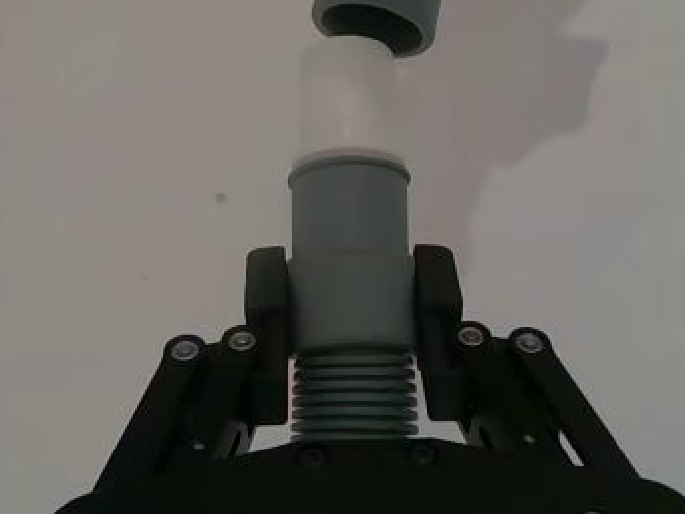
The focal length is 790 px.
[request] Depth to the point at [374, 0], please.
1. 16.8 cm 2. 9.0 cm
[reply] 1.
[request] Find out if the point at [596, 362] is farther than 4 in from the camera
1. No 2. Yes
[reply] 2.
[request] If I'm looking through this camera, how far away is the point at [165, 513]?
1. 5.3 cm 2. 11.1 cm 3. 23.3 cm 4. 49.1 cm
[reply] 2.
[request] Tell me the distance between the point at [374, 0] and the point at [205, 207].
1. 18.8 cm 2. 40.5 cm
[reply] 1.
